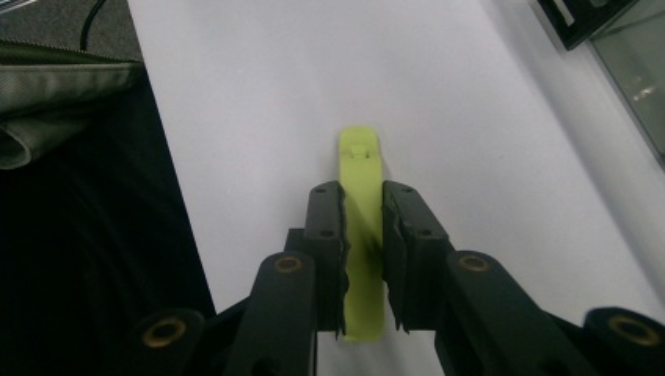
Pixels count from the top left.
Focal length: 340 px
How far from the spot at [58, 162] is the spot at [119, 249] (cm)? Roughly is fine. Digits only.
9
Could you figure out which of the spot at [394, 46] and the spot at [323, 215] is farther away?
spot at [394, 46]
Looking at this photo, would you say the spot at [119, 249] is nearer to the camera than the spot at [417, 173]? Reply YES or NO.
NO.
